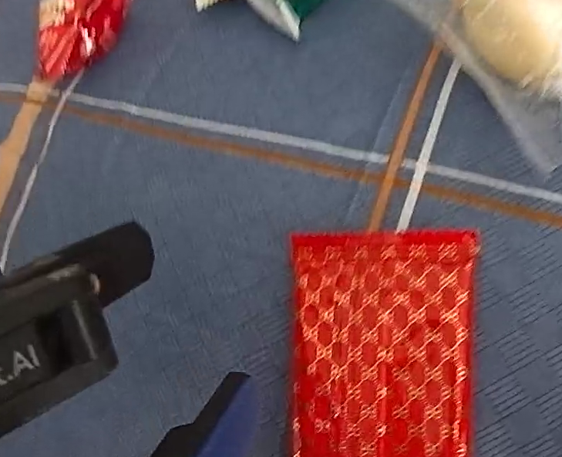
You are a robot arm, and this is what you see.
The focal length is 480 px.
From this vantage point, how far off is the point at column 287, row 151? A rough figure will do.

18 centimeters or so.

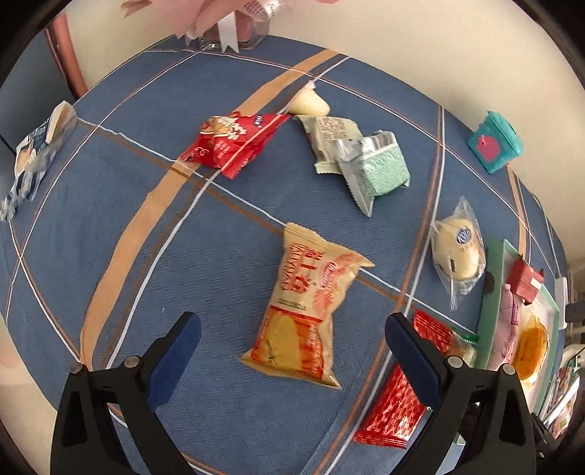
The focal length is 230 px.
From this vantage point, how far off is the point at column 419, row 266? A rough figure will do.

18 centimeters or so.

